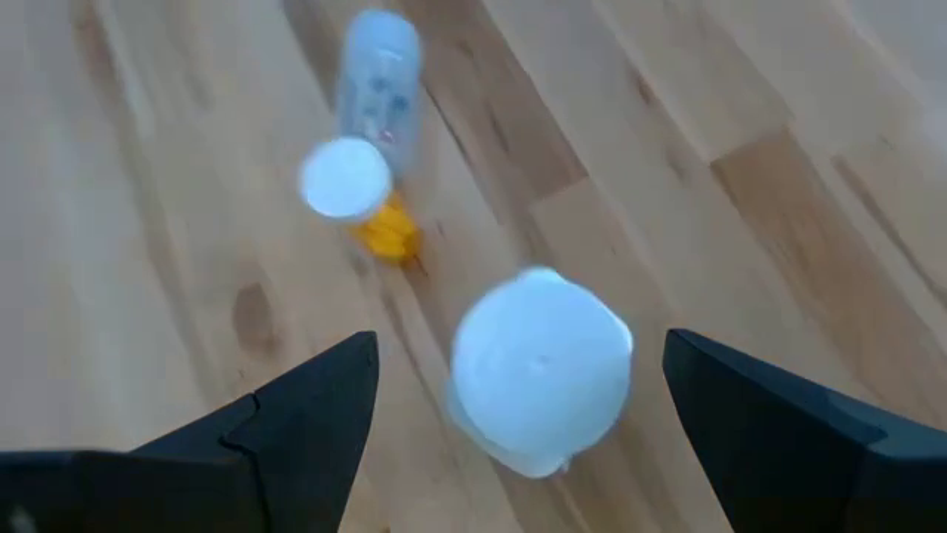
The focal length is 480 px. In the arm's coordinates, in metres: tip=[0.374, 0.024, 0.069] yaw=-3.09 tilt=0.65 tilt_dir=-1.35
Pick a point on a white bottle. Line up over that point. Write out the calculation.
White bottle: pixel (543, 342)
Where the gripper would land: (528, 348)
Gap right in the picture ≈ 0.004 m
Gap up in the picture ≈ 0.001 m
Picture right, in the arm's axes = (cos(yaw), sin(yaw)) = (cos(-3.09), sin(-3.09)) = (-0.999, -0.052)
Picture up, in the arm's axes = (-sin(yaw), cos(yaw)) = (0.052, -0.999)
Move = gap right · picture right + gap up · picture up = 0.004 · (-0.999, -0.052) + 0.001 · (0.052, -0.999) = (-0.004, -0.001) m
Goal = tip + move = (0.374, 0.024) + (-0.004, -0.001) = (0.370, 0.023) m
Distance to move = √((-0.004)² + (-0.001)²) = 0.004 m
Lined up before the move (within 0.02 m)? 0.004 < 0.02, so yes
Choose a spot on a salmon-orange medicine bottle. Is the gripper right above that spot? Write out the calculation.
Salmon-orange medicine bottle: pixel (346, 190)
Where the gripper would land: (528, 348)
Gap right in the picture ≈ -0.054 m
Gap up in the picture ≈ 0.049 m
Picture right, in the arm's axes = (cos(yaw), sin(yaw)) = (cos(-3.09), sin(-3.09)) = (-0.999, -0.052)
Picture up, in the arm's axes = (-sin(yaw), cos(yaw)) = (0.052, -0.999)
Move = gap right · picture right + gap up · picture up = -0.054 · (-0.999, -0.052) + 0.049 · (0.052, -0.999) = (0.056, -0.046) m
Goal = tip + move = (0.374, 0.024) + (0.056, -0.046) = (0.430, -0.022) m
Distance to move = √(0.056² + (-0.046)²) = 0.072 m
Lined up (within 0.02 m)? 0.072 ≥ 0.02, so no
